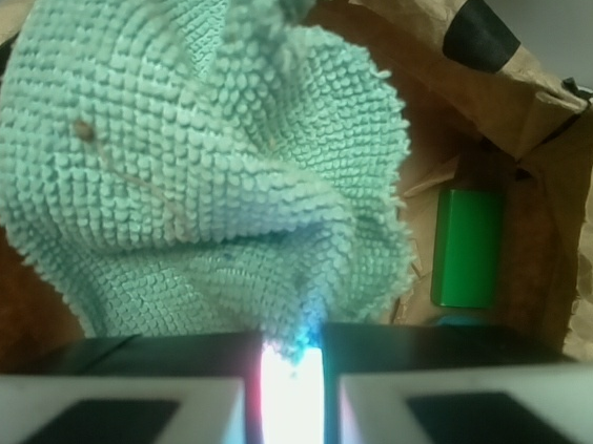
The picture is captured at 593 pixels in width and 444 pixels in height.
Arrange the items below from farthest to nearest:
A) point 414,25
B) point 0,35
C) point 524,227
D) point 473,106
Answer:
1. point 524,227
2. point 473,106
3. point 414,25
4. point 0,35

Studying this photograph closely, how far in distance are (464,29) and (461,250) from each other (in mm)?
122

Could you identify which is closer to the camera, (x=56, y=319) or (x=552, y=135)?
(x=552, y=135)

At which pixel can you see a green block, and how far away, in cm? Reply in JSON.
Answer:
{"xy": [468, 247], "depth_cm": 18.6}

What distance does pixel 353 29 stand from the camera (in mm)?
146

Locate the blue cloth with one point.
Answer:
[201, 176]

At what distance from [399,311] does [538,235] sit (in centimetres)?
8.4

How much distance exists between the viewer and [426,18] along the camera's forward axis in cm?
10.1

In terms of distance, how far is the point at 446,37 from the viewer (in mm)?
98

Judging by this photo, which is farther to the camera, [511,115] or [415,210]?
[415,210]

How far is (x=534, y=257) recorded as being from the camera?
184 mm

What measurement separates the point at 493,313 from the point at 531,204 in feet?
0.203

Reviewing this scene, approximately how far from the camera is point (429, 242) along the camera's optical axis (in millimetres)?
196

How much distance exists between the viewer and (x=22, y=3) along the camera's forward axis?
0.084 metres

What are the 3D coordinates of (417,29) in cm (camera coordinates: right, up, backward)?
(3.7, 5.9, -10.7)

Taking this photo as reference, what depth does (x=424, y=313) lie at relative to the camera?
19.6 cm

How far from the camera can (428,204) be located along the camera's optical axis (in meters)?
0.196

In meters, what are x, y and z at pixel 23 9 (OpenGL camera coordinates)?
(-0.074, 0.059, -0.084)

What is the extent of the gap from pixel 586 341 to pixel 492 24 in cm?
9.5
